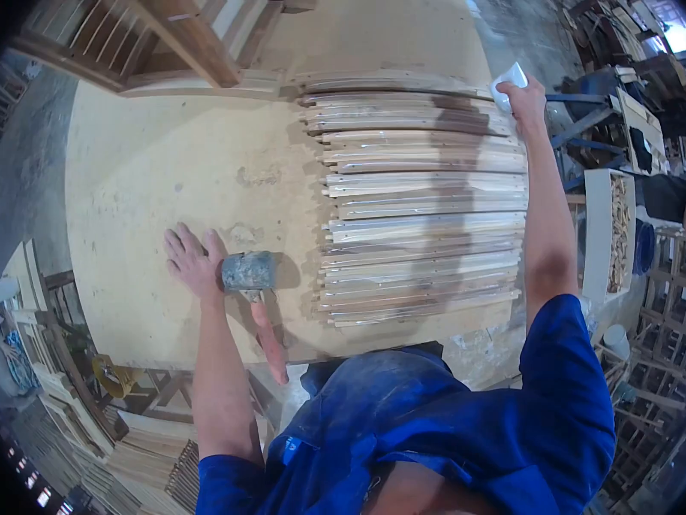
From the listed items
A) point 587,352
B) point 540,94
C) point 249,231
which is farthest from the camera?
point 249,231

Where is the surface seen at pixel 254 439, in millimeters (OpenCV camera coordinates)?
(-117, 235, 268)

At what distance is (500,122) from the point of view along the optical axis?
0.422 meters

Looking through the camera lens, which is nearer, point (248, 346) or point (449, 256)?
point (449, 256)

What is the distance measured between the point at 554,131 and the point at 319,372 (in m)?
1.956

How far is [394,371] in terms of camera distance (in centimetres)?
35.9

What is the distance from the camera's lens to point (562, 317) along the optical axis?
22.0 cm

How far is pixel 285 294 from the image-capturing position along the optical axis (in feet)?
1.662

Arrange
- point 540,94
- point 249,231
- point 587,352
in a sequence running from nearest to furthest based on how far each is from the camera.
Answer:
1. point 587,352
2. point 540,94
3. point 249,231

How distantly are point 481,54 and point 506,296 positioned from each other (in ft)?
1.865

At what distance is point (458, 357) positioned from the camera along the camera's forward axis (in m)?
1.470

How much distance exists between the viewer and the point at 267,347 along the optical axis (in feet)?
1.617

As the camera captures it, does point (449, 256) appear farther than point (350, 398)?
Yes

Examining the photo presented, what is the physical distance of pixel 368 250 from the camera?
1.532ft

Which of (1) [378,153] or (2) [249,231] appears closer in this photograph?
(1) [378,153]

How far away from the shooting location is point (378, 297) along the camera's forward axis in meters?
0.485

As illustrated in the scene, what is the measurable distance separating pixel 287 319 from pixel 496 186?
502 millimetres

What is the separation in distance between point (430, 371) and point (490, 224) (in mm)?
311

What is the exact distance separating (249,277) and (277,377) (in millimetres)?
236

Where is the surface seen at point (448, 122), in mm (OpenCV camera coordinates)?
(201, -260, 430)

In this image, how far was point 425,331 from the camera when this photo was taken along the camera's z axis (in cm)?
53.8

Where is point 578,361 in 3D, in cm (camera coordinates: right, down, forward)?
(24.3, 11.2, 17.6)

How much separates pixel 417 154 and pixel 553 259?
0.294m
